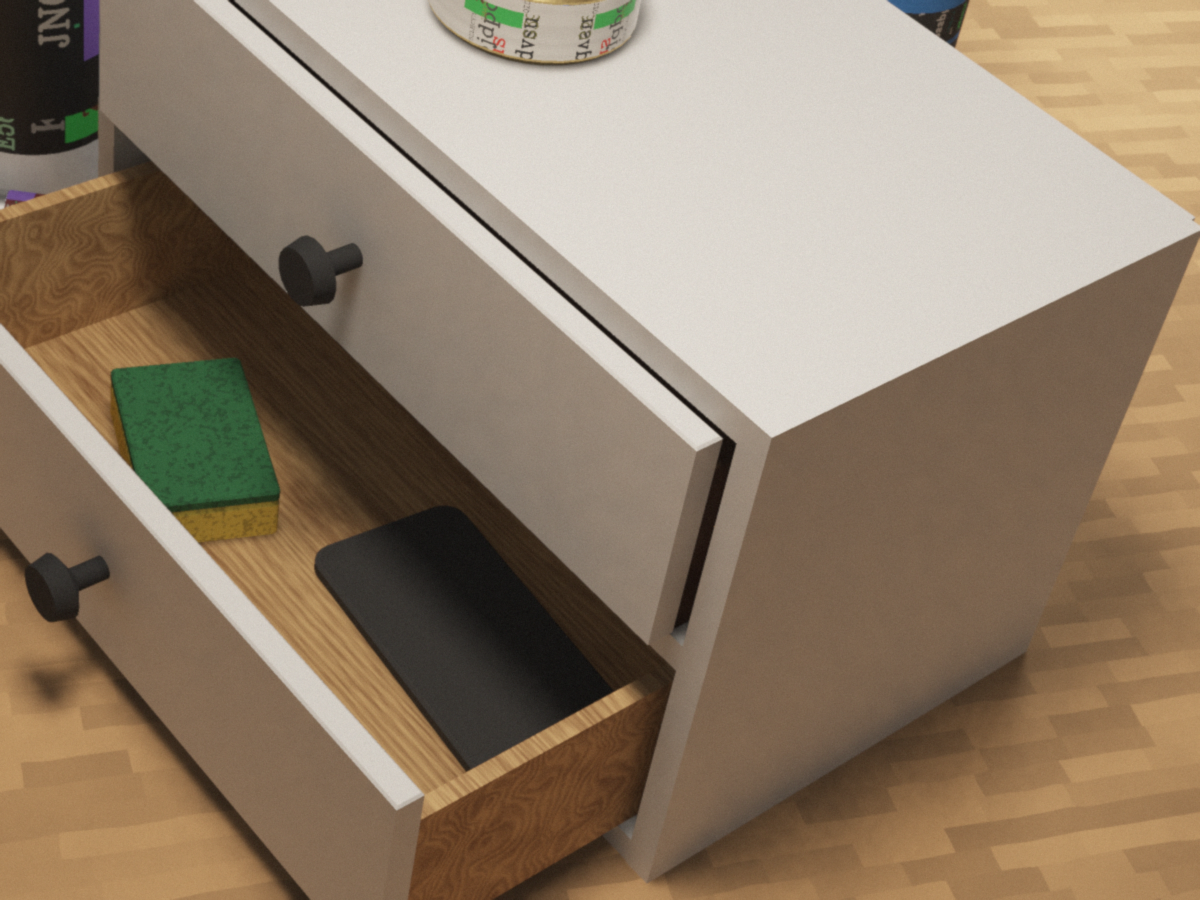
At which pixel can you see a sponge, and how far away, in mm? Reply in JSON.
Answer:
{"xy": [197, 445], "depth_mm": 983}

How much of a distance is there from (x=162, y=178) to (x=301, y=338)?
0.336ft

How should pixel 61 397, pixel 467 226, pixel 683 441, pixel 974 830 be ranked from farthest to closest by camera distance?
pixel 974 830 > pixel 61 397 > pixel 467 226 > pixel 683 441

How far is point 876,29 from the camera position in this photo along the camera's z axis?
3.085ft

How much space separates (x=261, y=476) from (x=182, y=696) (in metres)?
0.129

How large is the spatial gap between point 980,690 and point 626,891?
0.675 feet

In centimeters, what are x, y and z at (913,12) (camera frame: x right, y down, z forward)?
(15.7, -21.8, 112.8)

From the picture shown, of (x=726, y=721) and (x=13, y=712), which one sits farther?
(x=13, y=712)

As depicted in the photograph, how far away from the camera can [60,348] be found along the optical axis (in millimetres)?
1055

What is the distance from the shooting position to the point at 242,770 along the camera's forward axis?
859 millimetres

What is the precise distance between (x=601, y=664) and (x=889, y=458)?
20.5 centimetres

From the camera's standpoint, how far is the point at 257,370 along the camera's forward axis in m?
1.065

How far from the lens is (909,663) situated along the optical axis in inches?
37.16

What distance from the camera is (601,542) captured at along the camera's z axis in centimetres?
81.8

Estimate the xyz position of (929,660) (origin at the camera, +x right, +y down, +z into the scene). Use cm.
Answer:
(14.0, 8.9, 95.7)

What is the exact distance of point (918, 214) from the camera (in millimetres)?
847

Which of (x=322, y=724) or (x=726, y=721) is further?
(x=726, y=721)

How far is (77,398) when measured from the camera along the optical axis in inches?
40.64
